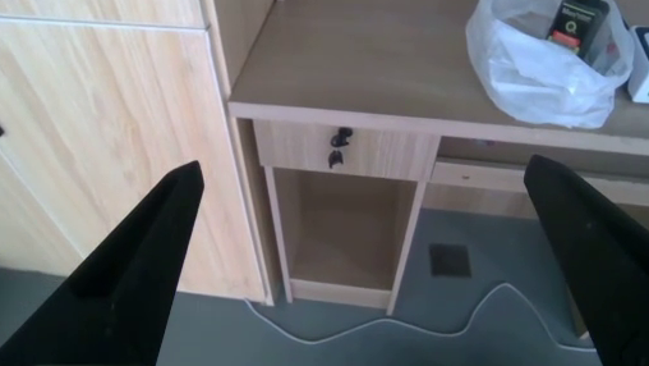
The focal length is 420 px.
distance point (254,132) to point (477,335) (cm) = 80.4
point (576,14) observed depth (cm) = 64.5
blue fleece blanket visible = No
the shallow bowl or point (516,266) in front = No shallow bowl in this image
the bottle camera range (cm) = No bottle visible
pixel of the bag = (528,62)
